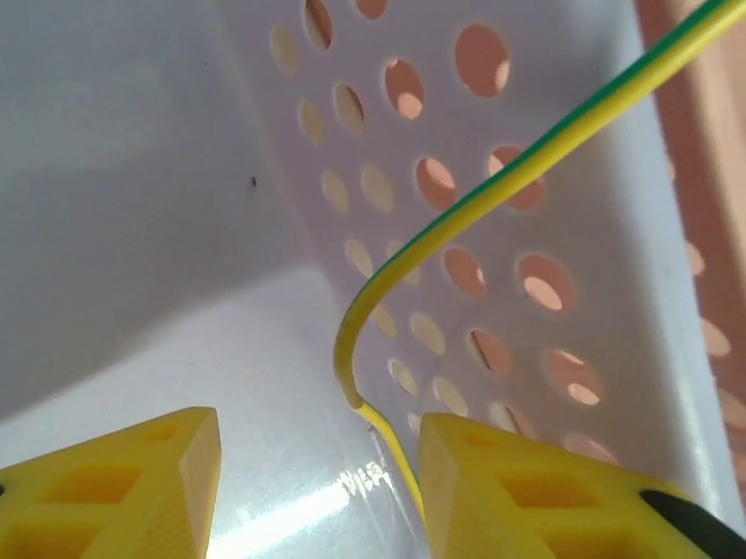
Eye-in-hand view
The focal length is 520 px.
**Where in the image can you see the lilac basket?**
103,191

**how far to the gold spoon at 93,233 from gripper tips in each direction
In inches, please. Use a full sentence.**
I don't see the gold spoon anywhere in the frame.

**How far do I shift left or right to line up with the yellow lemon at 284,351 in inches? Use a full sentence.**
I'd need a view that shows the yellow lemon, and this one doesn't.

